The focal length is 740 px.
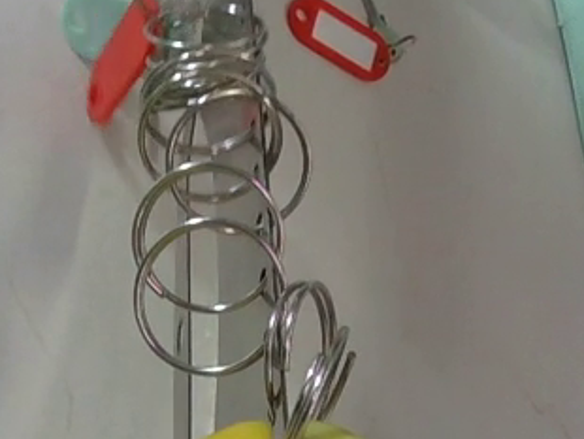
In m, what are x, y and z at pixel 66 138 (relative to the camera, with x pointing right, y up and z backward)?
(-0.068, 0.024, -0.220)

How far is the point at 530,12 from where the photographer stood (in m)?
0.381

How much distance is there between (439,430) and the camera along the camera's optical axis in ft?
0.930

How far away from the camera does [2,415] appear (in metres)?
0.194

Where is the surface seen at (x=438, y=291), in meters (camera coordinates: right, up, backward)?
(0.058, -0.028, -0.298)

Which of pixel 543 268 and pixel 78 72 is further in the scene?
pixel 543 268

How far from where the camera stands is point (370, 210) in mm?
286

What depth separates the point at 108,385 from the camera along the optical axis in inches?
8.38

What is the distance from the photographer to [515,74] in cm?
36.1

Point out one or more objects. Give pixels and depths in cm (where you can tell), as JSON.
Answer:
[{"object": "red tag", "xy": [119, 57]}, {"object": "flat grey strip", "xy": [210, 358], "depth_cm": 23.4}, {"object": "pale green tag", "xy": [83, 23], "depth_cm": 23.1}]

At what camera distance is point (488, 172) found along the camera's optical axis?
1.091ft

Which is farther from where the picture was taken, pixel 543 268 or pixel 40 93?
pixel 543 268

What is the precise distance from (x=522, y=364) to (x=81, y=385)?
19.3cm

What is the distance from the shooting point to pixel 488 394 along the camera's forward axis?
30.3 centimetres

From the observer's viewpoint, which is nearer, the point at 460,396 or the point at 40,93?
the point at 40,93

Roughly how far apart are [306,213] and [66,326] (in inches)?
3.78

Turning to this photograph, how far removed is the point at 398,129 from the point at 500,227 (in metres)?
0.068

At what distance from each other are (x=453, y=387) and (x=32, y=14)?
20.4cm
